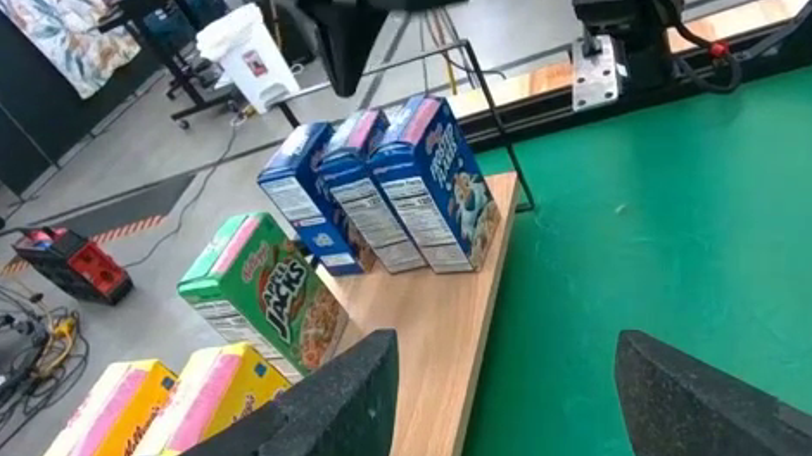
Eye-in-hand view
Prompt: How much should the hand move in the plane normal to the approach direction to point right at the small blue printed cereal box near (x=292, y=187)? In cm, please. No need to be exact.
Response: left: 14 cm, down: 5 cm

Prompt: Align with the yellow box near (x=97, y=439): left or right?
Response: left

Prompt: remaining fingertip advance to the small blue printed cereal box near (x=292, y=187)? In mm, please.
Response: around 344 mm

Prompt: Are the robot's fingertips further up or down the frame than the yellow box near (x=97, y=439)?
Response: up

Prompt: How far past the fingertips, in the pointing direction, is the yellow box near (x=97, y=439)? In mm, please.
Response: around 138 mm

